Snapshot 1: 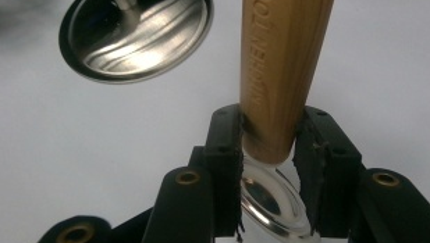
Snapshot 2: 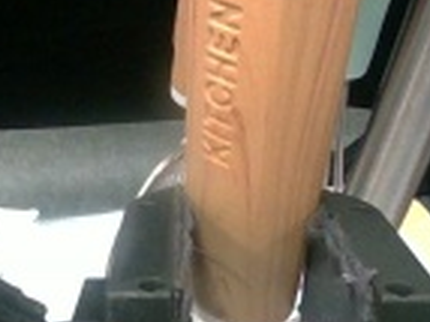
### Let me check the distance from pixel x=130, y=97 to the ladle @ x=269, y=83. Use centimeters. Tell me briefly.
138.6 cm or so.

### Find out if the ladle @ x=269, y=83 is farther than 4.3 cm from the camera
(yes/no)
yes

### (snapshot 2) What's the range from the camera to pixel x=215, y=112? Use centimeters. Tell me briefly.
9.0 cm, roughly.

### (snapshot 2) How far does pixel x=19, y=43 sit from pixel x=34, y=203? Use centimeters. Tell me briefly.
About 34.8 cm, straight-line.

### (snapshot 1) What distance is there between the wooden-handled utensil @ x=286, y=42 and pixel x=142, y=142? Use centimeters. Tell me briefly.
roughly 17.8 cm

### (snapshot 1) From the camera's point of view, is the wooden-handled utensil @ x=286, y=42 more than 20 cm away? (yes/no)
no

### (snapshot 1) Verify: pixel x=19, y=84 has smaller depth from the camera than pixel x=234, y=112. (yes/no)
no

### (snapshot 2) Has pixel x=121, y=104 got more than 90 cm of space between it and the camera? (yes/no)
yes

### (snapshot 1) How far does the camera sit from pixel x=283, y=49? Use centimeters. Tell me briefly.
7.7 cm or so.

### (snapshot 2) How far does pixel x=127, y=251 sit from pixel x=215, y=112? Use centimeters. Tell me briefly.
Estimated: 2.2 cm.

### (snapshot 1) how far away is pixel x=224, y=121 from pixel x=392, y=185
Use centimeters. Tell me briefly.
4.9 cm

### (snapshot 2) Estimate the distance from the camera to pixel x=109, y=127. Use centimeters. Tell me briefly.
About 165.1 cm from the camera.

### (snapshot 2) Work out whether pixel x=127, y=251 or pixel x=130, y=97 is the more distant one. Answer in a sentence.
Pixel x=130, y=97 is the more distant one.

